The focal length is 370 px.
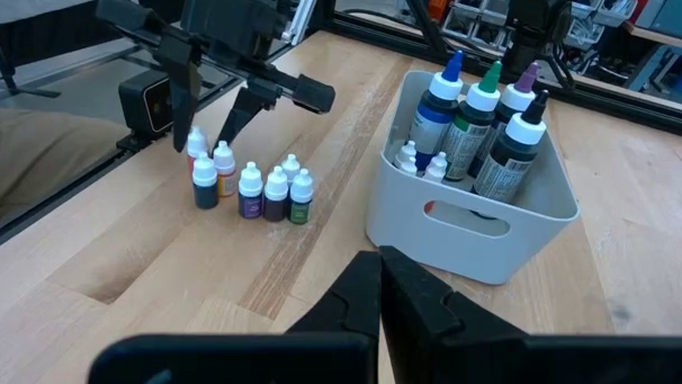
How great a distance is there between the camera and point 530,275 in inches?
11.86

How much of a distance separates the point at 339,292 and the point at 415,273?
21 mm

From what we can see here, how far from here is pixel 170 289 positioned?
0.23 metres

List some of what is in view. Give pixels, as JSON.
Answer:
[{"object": "grey bin", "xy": [475, 217]}]

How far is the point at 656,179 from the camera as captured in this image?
46.3 cm

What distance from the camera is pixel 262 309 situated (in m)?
0.24

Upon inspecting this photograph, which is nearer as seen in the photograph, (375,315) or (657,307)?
(375,315)

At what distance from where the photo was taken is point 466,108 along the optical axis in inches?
12.71

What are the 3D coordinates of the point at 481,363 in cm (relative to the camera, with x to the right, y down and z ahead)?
(1.7, 2.1, 4.4)

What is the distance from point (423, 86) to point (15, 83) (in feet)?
7.20

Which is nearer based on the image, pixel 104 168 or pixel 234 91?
pixel 104 168

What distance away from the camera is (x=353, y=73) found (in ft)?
1.79

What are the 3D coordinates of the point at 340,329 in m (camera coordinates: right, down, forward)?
(0.000, 0.022, 0.059)

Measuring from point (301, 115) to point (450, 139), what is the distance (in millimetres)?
177

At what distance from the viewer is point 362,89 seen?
51.2cm

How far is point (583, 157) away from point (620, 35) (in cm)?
196.5

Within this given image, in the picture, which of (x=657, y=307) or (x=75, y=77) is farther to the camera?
(x=75, y=77)

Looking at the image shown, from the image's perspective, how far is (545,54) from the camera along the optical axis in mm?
600
